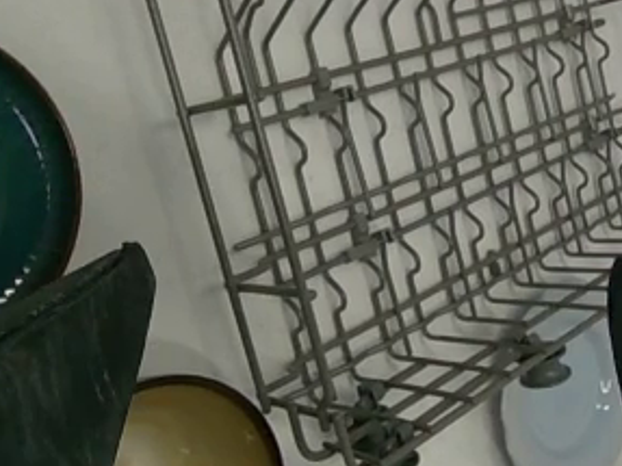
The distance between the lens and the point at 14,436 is 10.6 cm.
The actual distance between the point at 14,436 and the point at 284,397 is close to 34.5 cm.
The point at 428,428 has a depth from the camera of 39.4 cm.
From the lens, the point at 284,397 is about 44.5 cm away.
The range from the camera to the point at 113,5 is 39.6 cm.
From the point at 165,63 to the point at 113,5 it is 3.5 cm.
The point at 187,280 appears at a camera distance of 42.1 cm.
